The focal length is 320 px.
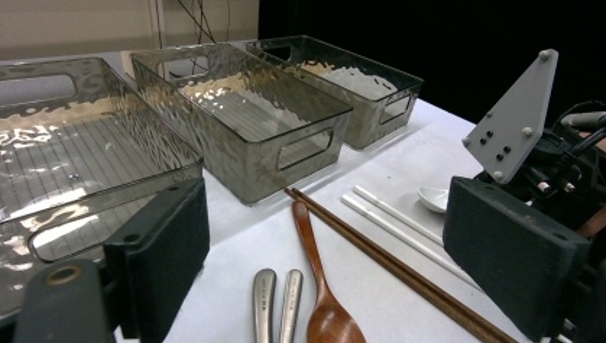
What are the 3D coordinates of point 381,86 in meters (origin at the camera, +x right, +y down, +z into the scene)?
(0.135, -0.147, 0.542)

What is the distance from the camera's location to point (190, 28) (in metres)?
1.599

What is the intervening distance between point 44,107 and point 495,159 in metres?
0.477

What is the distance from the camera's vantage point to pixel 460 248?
0.301 feet

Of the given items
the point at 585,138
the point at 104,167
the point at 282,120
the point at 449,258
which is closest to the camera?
the point at 585,138

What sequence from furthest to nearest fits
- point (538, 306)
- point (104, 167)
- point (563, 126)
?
1. point (104, 167)
2. point (563, 126)
3. point (538, 306)

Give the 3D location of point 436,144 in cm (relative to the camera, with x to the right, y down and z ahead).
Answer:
(20.9, -4.3, 49.3)

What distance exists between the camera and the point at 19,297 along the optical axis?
0.659ft

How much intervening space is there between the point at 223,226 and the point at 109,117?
0.245m

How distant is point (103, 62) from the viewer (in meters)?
0.377

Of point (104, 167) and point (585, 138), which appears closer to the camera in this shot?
point (585, 138)

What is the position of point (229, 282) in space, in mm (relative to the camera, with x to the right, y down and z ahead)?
(-59, 89, 250)

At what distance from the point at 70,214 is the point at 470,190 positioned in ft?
0.724

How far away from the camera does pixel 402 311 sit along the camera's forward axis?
0.829ft

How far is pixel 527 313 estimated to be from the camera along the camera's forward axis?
72 millimetres

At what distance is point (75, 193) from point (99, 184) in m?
0.021

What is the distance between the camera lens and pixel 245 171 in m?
0.297

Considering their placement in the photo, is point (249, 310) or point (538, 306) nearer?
point (538, 306)

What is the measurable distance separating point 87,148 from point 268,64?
0.831 feet

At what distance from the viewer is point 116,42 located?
140.8 centimetres

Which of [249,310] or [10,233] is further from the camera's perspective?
[249,310]

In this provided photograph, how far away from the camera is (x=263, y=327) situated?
21.9cm
